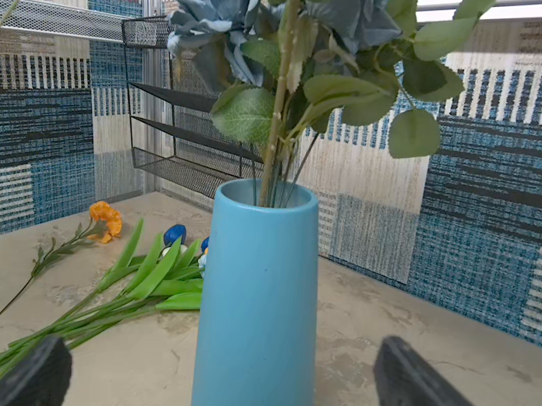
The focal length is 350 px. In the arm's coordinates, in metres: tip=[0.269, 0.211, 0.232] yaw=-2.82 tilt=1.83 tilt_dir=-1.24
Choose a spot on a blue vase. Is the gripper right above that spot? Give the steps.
Blue vase: pixel (254, 369)
Where the gripper would land: below the image
Offset right in the image ≈ 0.027 m
Offset up in the image ≈ 0.117 m
Image right, in the arm's axes = (cos(yaw), sin(yaw)) = (cos(-2.82), sin(-2.82)) = (-0.949, -0.316)
Image up, in the arm's axes = (-sin(yaw), cos(yaw)) = (0.316, -0.949)
Move = offset right × image right + offset up × image up = 0.027 × (-0.949, -0.316) + 0.117 × (0.316, -0.949) = (0.011, -0.120) m
Goal = tip + move = (0.269, 0.211) + (0.011, -0.120) = (0.280, 0.091) m
Distance to move = √(0.011² + (-0.120)²) = 0.121 m
Lined up (within 0.02 m)? 0.121 ≥ 0.02, so no
